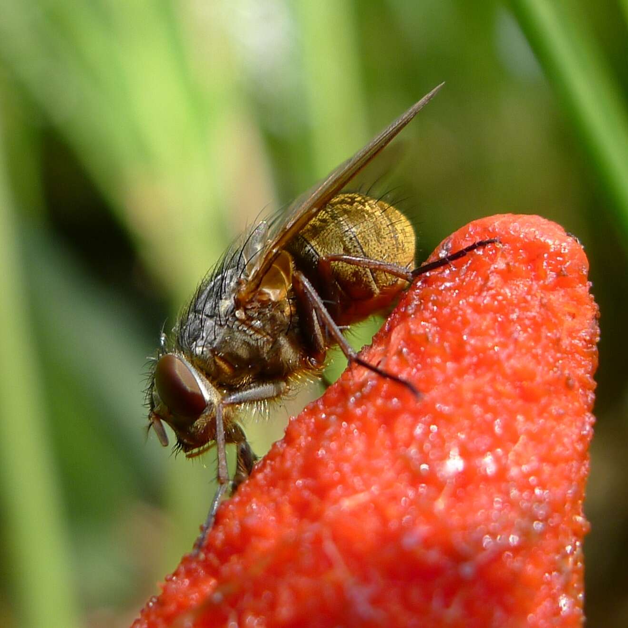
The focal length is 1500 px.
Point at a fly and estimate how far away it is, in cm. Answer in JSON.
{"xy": [281, 311], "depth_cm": 3.6}
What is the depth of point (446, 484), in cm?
2.5
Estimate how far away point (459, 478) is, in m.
0.025
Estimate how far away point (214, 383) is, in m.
0.036
